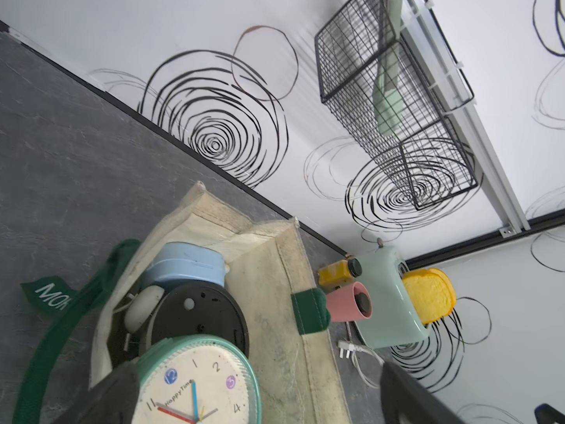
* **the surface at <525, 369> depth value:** 0.678 m
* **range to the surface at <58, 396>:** 0.250 m
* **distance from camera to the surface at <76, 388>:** 0.263 m
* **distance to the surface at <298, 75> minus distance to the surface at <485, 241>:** -0.353 m
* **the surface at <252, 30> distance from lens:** 0.432 m
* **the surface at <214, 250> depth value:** 0.317 m
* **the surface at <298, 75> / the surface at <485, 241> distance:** 0.745 m
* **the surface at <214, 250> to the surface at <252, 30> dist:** 0.341 m
